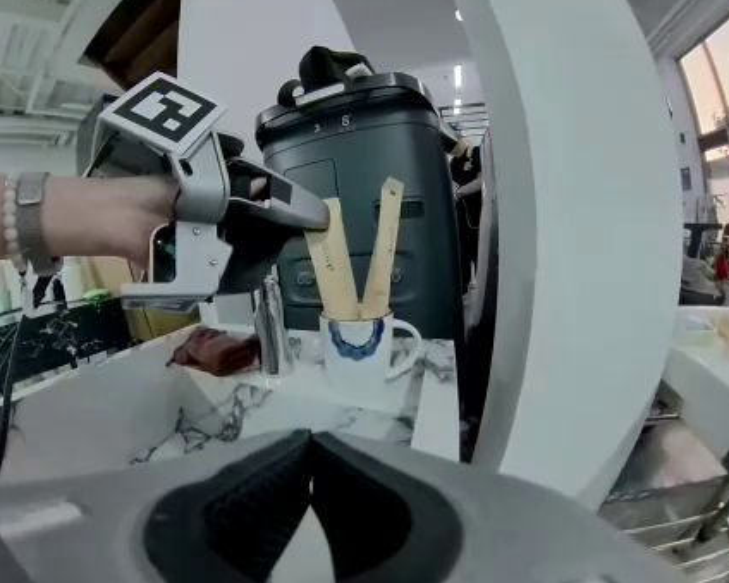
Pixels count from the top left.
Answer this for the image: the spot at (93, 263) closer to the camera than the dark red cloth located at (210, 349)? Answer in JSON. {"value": false}
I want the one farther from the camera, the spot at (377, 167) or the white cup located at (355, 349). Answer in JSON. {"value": "spot at (377, 167)"}
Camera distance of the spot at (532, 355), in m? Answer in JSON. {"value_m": 0.301}
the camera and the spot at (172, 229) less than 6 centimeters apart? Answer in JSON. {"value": false}
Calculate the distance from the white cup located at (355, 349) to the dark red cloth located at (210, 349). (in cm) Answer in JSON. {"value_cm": 22.9}
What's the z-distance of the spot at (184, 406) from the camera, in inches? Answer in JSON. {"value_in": 14.5}
